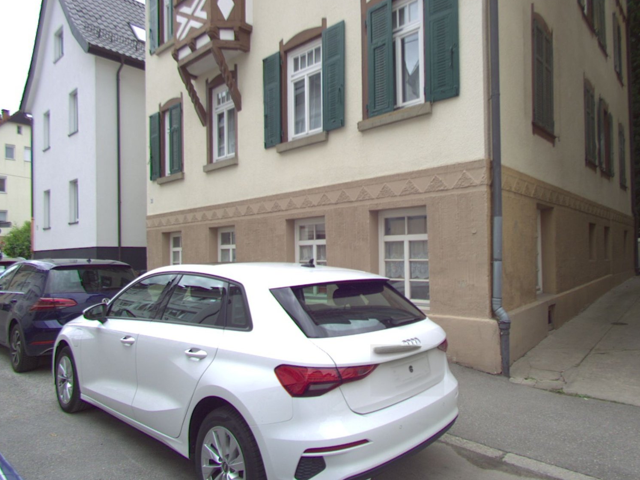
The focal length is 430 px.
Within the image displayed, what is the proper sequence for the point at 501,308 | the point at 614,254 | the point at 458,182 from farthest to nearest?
the point at 614,254 → the point at 458,182 → the point at 501,308

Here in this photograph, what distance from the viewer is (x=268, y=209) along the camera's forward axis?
7881 mm

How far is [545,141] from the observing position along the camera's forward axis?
693cm

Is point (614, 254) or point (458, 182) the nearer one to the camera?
point (458, 182)

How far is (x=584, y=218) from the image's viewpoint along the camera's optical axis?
28.5ft

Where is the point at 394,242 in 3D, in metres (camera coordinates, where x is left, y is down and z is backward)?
(-1.12, 0.04, -6.41)

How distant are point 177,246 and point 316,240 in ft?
16.9

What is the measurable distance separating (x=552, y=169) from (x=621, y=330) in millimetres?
2747

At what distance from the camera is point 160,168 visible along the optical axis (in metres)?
10.8

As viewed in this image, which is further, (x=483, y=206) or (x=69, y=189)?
(x=69, y=189)

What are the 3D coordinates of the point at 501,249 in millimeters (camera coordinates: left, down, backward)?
(-2168, 110, -5051)

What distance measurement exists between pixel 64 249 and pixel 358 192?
13068mm

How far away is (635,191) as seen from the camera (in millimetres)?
13758

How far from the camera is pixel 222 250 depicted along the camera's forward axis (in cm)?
944

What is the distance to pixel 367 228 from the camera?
6.37 meters

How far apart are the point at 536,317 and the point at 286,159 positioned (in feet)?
15.4

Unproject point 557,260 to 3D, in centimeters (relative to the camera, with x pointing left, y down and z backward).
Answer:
(-403, 33, -717)

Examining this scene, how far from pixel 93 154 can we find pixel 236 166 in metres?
7.34

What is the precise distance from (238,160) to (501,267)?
5.47m

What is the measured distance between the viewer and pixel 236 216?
28.1 ft

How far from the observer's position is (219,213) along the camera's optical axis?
29.5 feet

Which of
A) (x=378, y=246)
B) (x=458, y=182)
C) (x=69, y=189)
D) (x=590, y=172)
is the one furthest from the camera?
(x=69, y=189)

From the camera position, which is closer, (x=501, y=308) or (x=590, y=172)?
(x=501, y=308)
